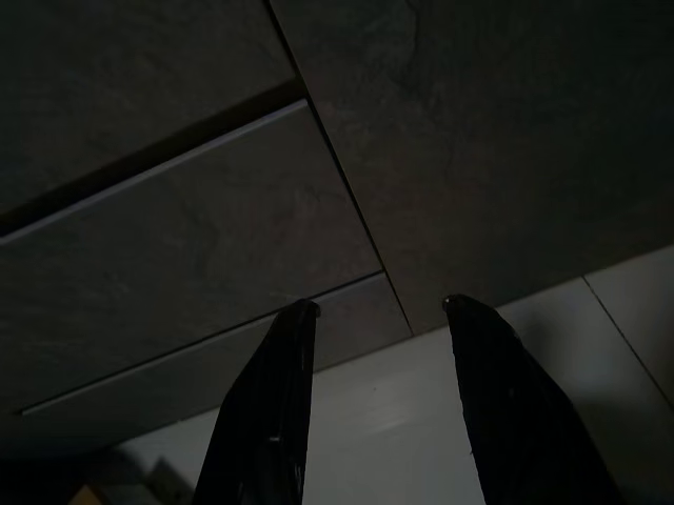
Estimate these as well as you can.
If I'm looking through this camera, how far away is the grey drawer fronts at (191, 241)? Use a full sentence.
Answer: The grey drawer fronts at (191, 241) is at a depth of 13.8 in.
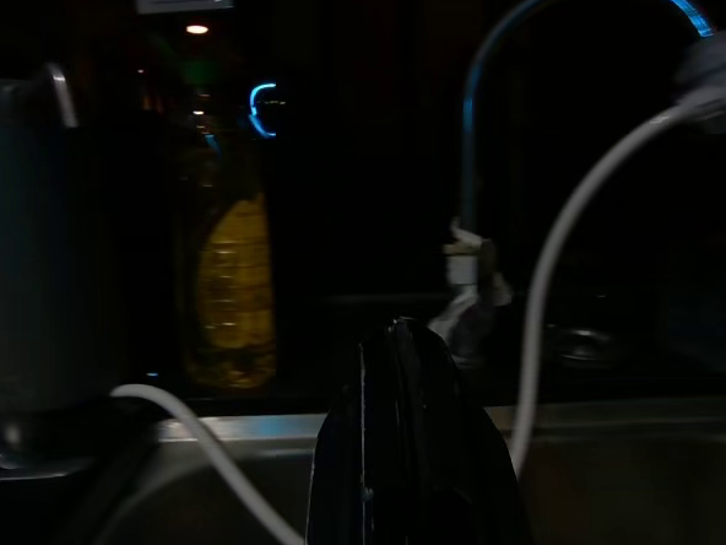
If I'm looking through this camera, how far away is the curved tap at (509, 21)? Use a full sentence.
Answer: The curved tap at (509, 21) is at a depth of 13.5 in.
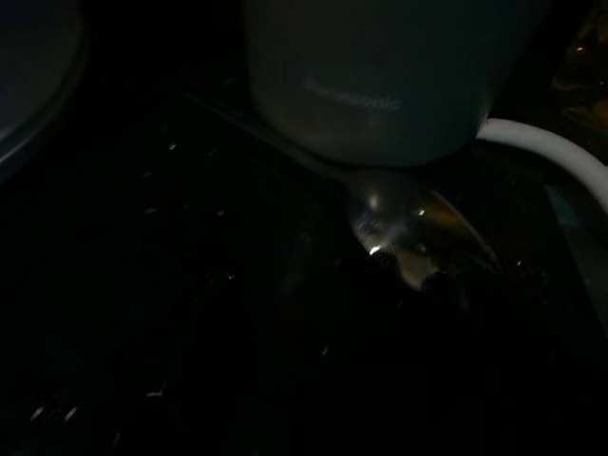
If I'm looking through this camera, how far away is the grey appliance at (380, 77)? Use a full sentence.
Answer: The grey appliance at (380, 77) is at a depth of 4.8 in.
